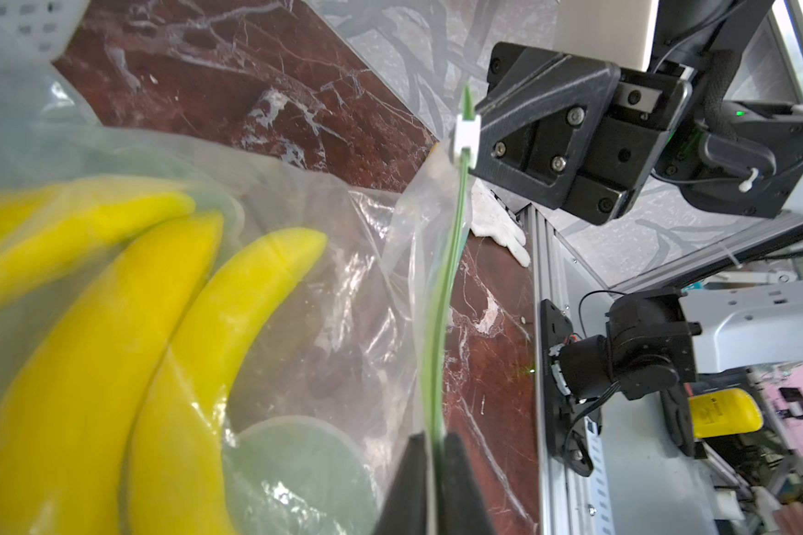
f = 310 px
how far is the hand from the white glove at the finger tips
365 mm

